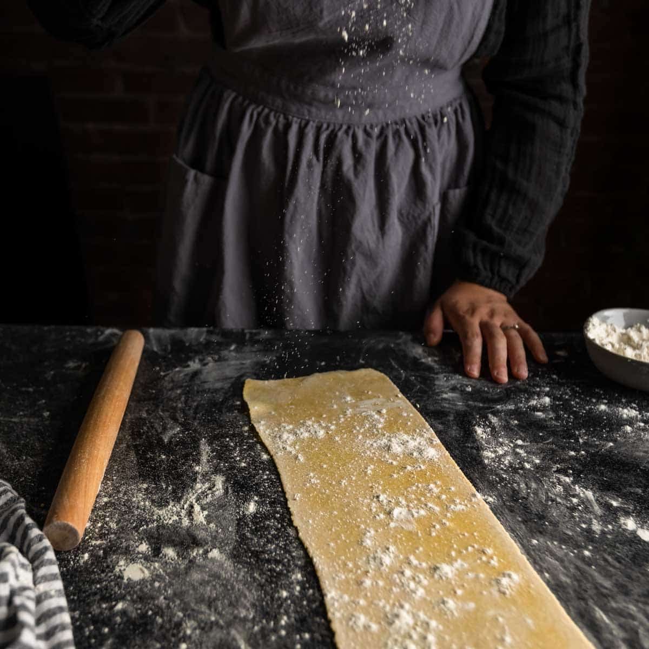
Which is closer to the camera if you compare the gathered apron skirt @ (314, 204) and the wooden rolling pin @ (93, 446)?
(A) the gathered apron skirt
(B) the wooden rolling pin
(B) the wooden rolling pin
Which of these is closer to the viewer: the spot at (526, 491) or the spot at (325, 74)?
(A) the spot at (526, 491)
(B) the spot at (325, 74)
(A) the spot at (526, 491)
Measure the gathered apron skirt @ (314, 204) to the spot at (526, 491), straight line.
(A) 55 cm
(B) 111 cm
(A) 55 cm
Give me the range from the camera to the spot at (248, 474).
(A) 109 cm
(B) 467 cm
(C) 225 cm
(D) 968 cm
(A) 109 cm
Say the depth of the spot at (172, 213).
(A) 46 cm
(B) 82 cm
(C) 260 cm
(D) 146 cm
(D) 146 cm
